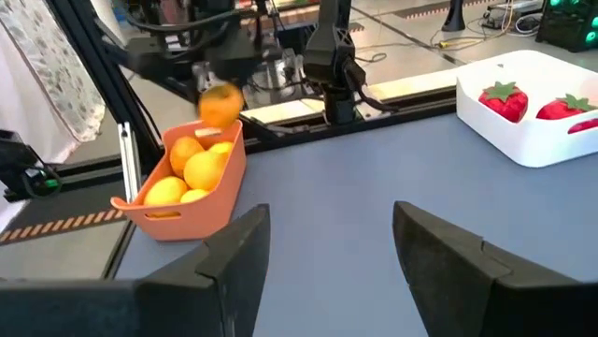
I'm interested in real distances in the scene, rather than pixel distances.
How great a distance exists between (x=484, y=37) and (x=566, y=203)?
3.622 m

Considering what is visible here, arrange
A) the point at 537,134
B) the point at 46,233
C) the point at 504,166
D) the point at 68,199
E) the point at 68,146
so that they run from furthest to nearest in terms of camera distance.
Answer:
the point at 68,146 > the point at 68,199 > the point at 46,233 > the point at 504,166 > the point at 537,134

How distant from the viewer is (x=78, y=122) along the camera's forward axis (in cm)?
276.9

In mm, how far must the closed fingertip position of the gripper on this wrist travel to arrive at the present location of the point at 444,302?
45

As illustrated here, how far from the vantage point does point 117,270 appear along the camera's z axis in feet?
1.303

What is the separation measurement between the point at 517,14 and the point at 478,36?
1.864ft

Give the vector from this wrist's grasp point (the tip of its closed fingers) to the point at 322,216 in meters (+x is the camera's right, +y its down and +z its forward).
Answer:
(0.022, 0.047, 0.302)

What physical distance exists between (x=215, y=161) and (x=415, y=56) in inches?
126.30

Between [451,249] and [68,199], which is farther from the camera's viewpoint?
[68,199]

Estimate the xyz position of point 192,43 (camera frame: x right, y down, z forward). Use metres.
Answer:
(-0.119, -0.139, 0.338)

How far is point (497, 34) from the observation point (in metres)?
3.254

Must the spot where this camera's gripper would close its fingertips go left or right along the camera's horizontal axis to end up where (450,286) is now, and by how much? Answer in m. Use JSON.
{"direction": "right", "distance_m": 0.025}

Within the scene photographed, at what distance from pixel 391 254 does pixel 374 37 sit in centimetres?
381.7

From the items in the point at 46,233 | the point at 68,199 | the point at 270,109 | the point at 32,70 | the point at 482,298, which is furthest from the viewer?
the point at 32,70

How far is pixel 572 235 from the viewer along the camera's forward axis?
1.068ft

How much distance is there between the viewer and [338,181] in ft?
1.525

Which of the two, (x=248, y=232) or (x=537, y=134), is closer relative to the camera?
(x=248, y=232)

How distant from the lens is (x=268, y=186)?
19.03 inches

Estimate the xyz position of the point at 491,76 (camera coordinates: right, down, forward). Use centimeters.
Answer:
(32.9, -15.6, 51.5)

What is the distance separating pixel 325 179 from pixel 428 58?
3040 millimetres

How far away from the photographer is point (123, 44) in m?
0.457

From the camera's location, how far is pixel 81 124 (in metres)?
2.810

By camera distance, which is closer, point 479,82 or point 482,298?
point 482,298

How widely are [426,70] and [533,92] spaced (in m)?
2.539

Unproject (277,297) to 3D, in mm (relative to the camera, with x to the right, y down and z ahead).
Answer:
(-22, 140, 328)

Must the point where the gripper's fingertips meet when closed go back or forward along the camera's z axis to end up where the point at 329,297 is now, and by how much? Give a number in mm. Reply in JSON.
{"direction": "forward", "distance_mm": 209}

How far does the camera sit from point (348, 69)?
50.0cm
